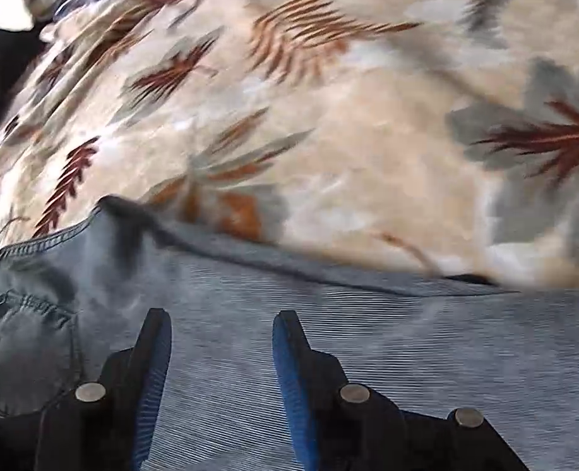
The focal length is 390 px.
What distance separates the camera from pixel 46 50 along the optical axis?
0.64m

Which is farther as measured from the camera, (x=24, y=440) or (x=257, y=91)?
(x=257, y=91)

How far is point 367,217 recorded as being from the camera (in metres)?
0.22

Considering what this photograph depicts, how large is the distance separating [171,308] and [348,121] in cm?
16.9

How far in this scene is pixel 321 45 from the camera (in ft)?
0.97

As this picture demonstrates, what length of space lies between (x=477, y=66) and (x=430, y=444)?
24.6 centimetres

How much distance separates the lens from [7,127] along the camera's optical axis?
1.924 feet

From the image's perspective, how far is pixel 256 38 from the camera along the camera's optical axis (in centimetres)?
35.0

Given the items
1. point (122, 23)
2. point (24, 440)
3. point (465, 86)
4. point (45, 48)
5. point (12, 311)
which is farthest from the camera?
point (45, 48)

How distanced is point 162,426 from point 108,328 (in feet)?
0.28

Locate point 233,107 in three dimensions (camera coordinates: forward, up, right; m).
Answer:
(0.317, 0.109, -0.045)

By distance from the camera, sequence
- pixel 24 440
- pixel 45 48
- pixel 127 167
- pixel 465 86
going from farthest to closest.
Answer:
pixel 45 48
pixel 127 167
pixel 465 86
pixel 24 440

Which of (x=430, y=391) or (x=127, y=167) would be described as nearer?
(x=430, y=391)

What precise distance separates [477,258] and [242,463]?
15.4cm

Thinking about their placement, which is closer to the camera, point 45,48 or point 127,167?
point 127,167

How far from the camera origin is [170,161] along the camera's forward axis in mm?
318

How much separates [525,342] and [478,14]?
25.0 centimetres

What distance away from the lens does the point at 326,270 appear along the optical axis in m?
0.21

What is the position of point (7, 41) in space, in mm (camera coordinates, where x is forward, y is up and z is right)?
(605, 431, -602)

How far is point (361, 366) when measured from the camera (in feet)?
0.55

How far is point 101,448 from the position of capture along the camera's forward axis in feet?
0.21

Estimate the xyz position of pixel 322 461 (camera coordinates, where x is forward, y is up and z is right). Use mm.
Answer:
(70, -46, 9)

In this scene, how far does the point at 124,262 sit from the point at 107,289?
24 millimetres
